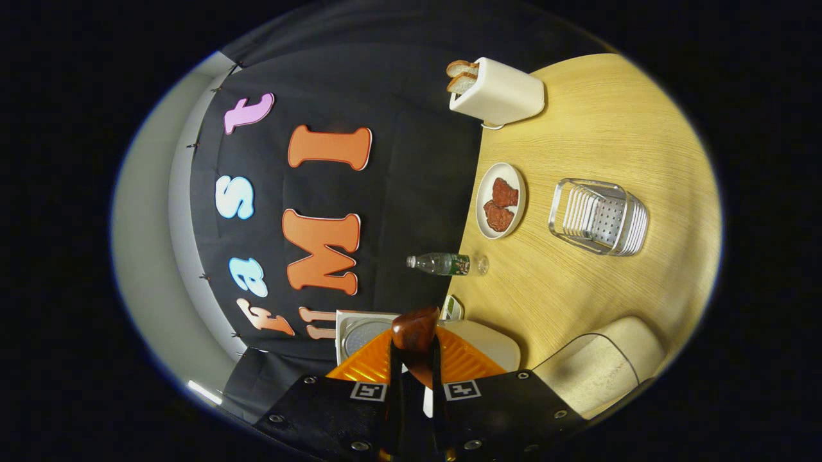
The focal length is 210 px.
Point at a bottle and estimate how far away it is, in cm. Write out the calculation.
Position in the image: (440, 264)
Edges: (406, 264), (487, 264)
Span in pixels = 487 - 406 = 81 px
Actual span ≈ 20.6 cm
Depth = focal length · actual span / span in pixels = 210 · 20.6 / 81 = 53.4 cm
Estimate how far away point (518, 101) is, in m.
0.260
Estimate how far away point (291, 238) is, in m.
0.648
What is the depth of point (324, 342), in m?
0.868
